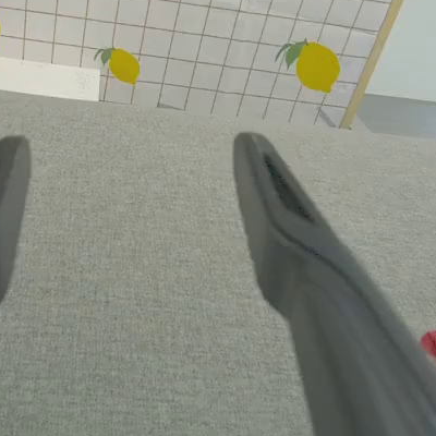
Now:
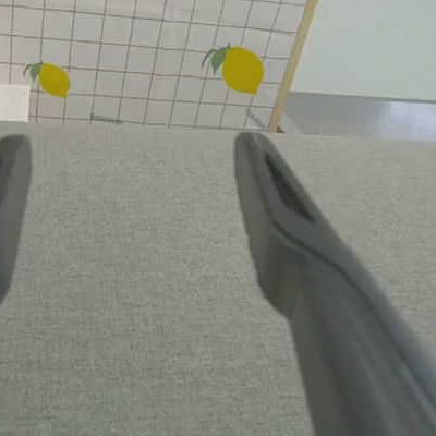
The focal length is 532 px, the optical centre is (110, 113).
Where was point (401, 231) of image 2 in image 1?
out of view
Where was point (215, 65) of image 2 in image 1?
[289, 60]
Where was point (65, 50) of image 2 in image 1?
[138, 37]
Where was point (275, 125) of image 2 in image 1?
[346, 126]
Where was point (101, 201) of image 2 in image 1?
[200, 187]
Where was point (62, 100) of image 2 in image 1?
[131, 87]
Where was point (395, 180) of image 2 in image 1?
out of view
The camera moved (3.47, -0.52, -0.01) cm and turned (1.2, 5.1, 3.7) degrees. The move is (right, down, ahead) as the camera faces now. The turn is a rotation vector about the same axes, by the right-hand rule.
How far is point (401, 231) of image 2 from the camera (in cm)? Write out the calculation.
Same point in image 1: out of view, so can't triangulate
Depth by eye: about 33.8 cm
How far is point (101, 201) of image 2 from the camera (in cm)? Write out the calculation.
Same point in image 1: (200, 187)
Lens distortion: small
With the camera's turn undone = (200, 187) rotated by (-1.2, -5.1, -3.7) degrees = (157, 193)
Disparity in x = 157 - 101 = 56 px
Pixels from centre = 157 - 110 = 47 px
Depth = (focal length * move right - pixels from centre * move ahead) / disparity = (532 * 3.47 - 47 * (-0.01)) / 56 = (1846.04 - (-0.47)) / 56 = 1846.51 / 56 = 33.0 cm
